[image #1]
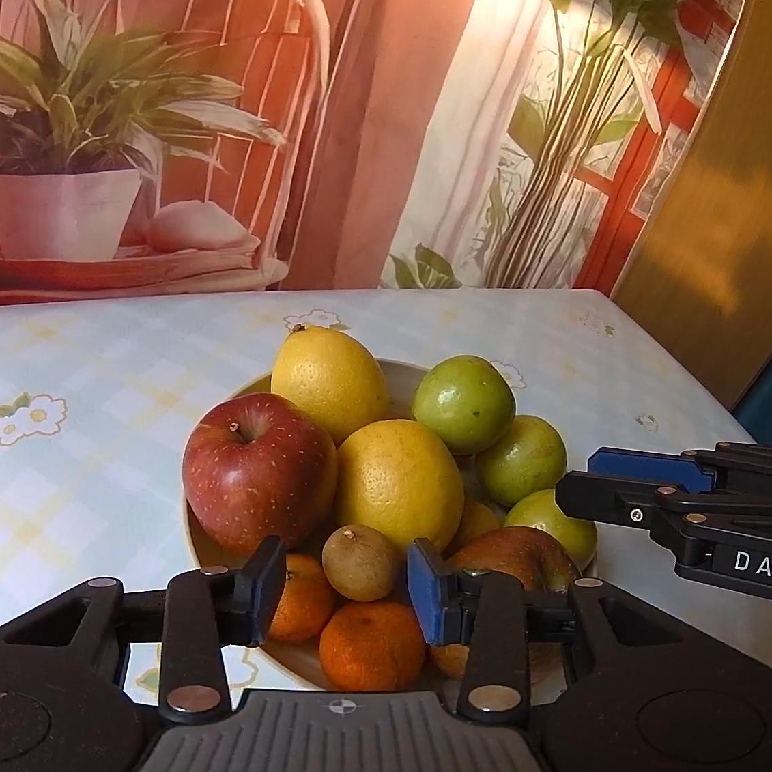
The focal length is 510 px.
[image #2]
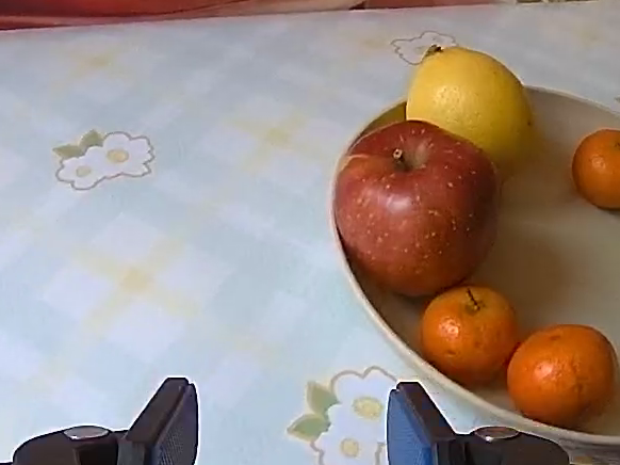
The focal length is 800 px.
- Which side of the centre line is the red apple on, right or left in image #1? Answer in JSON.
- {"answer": "left"}
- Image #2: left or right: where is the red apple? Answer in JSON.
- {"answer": "right"}
